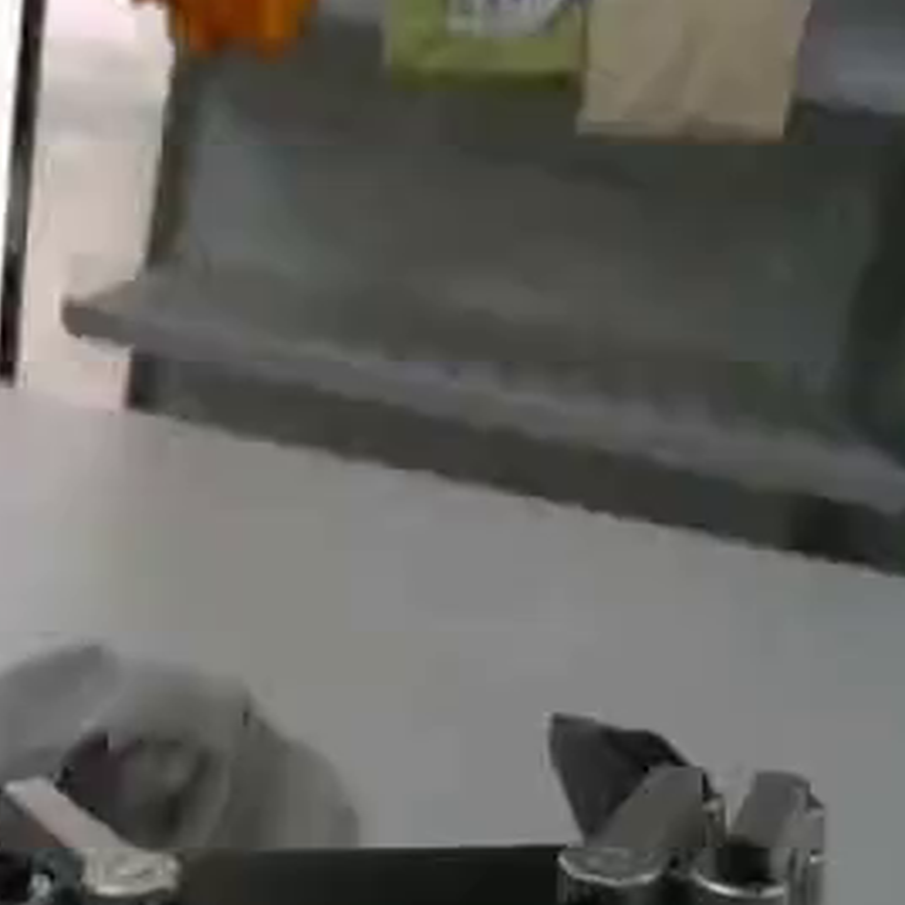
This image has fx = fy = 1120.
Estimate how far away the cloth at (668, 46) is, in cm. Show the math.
Real span ≈ 19.0 cm
Edges: (587, 40), (796, 56)
Span in the image = √((796 - 587)² + (56 - 40)²) = 210 px
Depth = focal length · real span / span in the image = 1120 · 19.0 / 210 = 101.3 cm
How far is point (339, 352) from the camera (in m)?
1.191
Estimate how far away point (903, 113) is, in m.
1.035
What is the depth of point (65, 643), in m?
0.398
